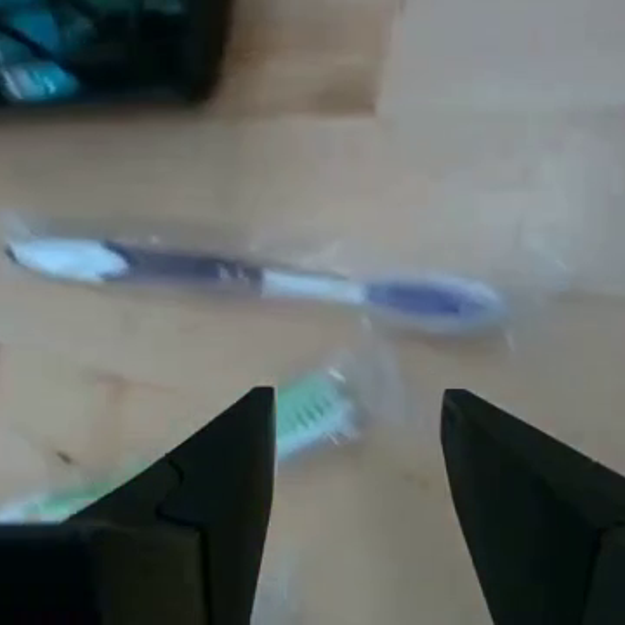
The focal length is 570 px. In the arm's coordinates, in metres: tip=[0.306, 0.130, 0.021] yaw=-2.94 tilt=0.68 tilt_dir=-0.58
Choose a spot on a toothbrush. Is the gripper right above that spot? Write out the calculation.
Toothbrush: at (441, 304)
Spot straight below the gripper: (420, 401)
Error right in the picture ≈ 0.006 m
Error up in the picture ≈ 0.024 m
Picture right, in the arm's axes = (cos(yaw), sin(yaw)) = (cos(-2.94), sin(-2.94)) = (-0.980, -0.200)
Picture up, in the arm's axes = (-sin(yaw), cos(yaw)) = (0.200, -0.980)
Move = error right × picture right + error up × picture up = 0.006 × (-0.980, -0.200) + 0.024 × (0.200, -0.980) = (-0.001, -0.025) m
New position = tip + move = (0.306, 0.130) + (-0.001, -0.025) = (0.305, 0.105) m
Length of the move = √((-0.001)² + (-0.025)²) = 0.025 m
Lined up (within 0.02 m)? 0.025 ≥ 0.02, so no
